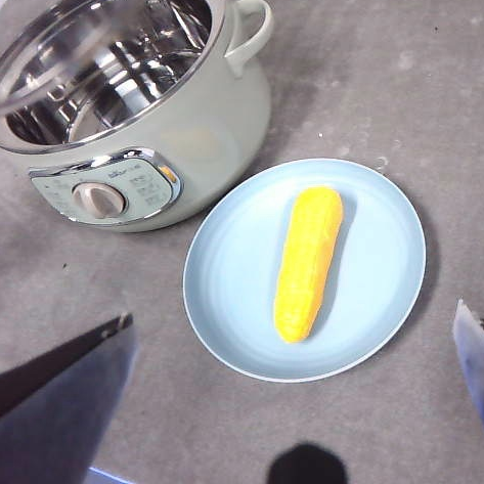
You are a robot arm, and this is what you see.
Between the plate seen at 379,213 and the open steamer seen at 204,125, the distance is 16 centimeters.
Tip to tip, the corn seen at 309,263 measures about 13 centimeters.
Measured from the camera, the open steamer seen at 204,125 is 37 centimeters away.
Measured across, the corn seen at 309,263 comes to 4 centimeters.
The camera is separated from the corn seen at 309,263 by 35 centimeters.
